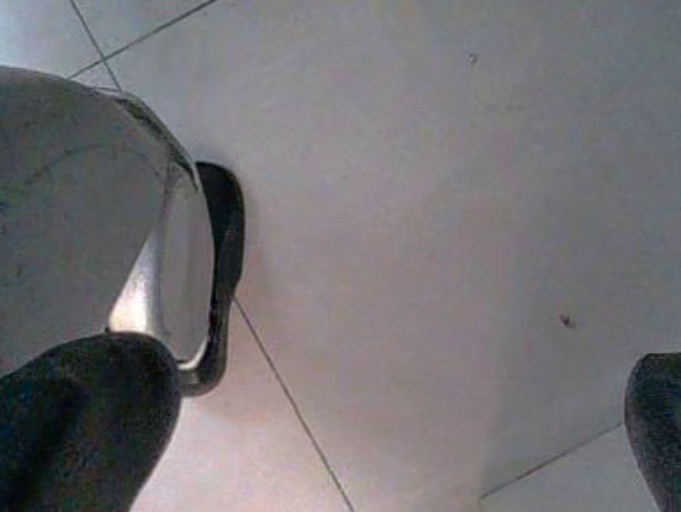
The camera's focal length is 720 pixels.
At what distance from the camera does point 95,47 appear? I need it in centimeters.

58.1

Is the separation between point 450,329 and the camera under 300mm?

Nope

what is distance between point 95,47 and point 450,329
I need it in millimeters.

372

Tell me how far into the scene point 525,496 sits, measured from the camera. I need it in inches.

24.7

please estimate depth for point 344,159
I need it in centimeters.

60.2

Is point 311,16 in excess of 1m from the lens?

Nope

